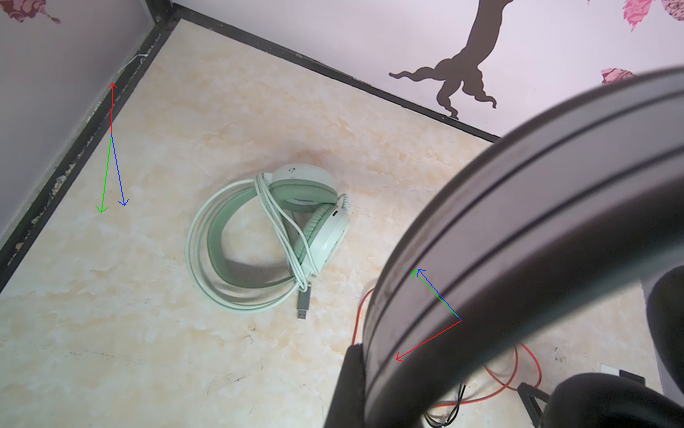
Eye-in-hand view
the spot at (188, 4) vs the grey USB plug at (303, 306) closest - The grey USB plug at (303, 306).
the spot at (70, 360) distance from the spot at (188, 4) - 57.6 centimeters.
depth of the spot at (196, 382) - 39.0 centimeters.
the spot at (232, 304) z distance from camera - 41.3 centimeters.
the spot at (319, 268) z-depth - 39.5 centimeters.
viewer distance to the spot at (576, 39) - 44.2 centimeters.
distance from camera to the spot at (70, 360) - 37.5 centimeters.
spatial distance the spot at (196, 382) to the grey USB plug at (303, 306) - 15.6 centimeters.
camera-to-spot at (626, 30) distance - 41.0 centimeters.
